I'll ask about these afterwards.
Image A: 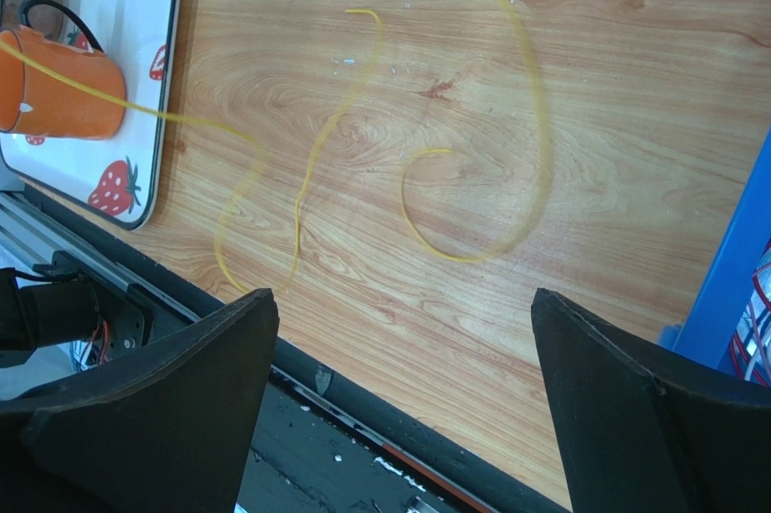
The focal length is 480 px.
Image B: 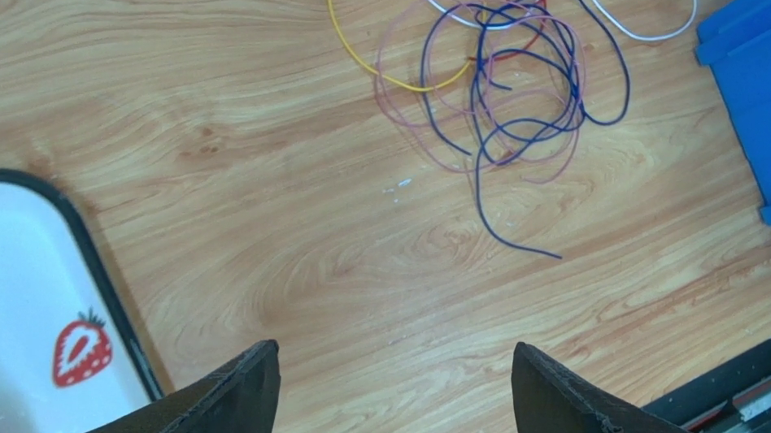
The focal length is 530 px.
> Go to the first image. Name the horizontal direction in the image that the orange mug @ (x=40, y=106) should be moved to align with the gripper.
right
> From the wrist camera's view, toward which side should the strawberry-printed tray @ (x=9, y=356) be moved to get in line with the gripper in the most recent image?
right
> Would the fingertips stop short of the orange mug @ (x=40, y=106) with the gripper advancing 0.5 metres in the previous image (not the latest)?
No
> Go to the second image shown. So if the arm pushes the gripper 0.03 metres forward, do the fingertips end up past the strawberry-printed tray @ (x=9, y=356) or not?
No
